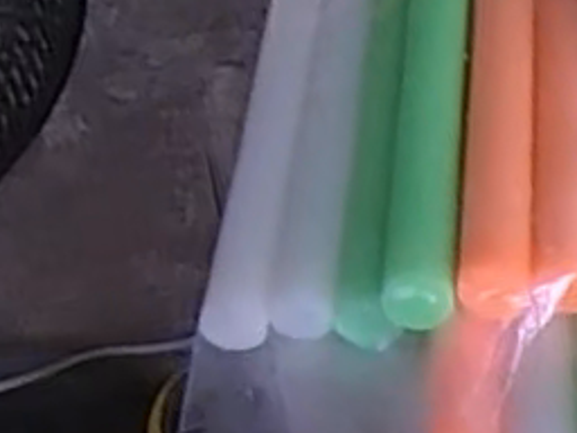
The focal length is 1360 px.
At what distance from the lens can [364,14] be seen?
0.53 metres

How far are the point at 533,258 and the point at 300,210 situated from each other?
0.09 metres

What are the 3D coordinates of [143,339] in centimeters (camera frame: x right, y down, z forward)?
(-14.8, 12.5, 138.7)

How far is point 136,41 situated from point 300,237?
4.189ft

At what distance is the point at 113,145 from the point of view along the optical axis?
1593mm

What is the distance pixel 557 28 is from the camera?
49.4 centimetres

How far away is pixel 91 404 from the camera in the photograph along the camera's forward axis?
1.33 metres

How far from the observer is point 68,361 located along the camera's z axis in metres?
1.37

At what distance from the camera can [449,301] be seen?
0.43 metres

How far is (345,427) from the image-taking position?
1.408 ft

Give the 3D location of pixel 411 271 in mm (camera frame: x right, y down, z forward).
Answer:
(39, 17, 429)

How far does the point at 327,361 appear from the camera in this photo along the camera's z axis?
458 mm

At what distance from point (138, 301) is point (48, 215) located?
0.14 metres

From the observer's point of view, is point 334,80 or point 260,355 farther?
point 334,80

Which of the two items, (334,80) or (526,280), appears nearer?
(526,280)

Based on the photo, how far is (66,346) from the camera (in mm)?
1398

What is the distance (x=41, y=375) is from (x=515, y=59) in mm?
948

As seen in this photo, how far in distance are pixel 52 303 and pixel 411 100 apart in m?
1.02

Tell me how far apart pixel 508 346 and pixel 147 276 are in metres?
1.08

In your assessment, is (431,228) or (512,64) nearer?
(431,228)

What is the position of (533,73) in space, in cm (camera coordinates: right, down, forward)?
(8.7, -5.1, 48.4)
